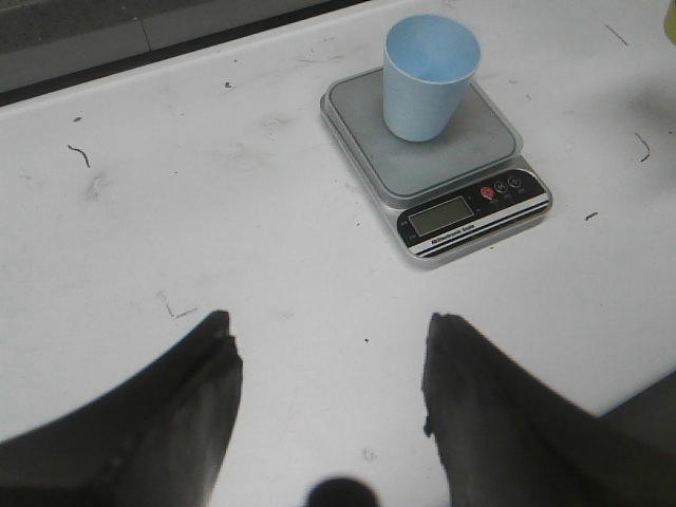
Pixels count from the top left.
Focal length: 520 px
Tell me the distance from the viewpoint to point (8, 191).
0.457 m.
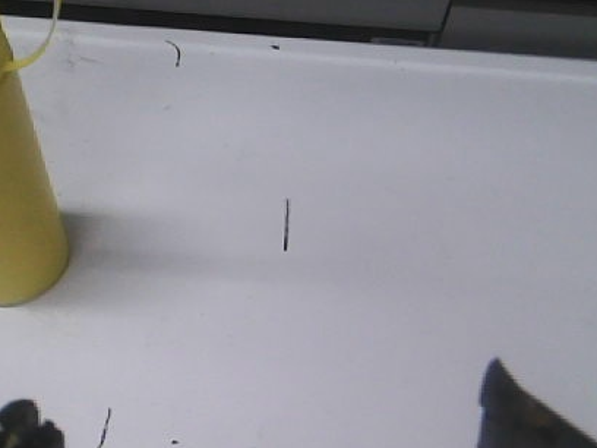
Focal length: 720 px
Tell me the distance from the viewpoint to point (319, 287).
0.405 m.
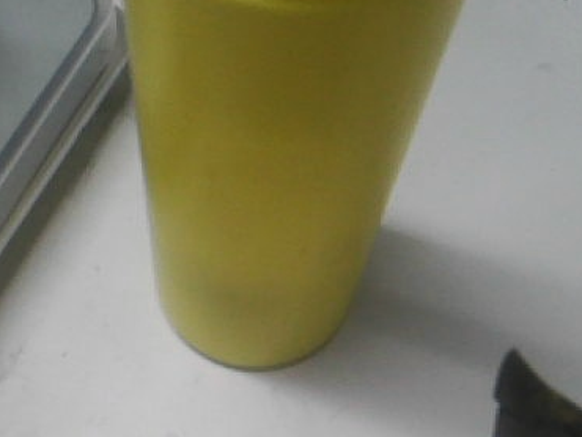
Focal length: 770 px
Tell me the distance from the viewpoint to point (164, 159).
0.162 m.
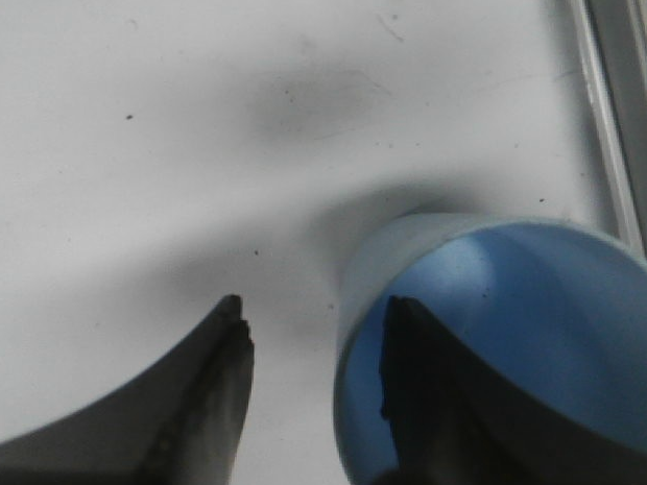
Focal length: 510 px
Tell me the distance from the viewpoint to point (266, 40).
0.170 m.
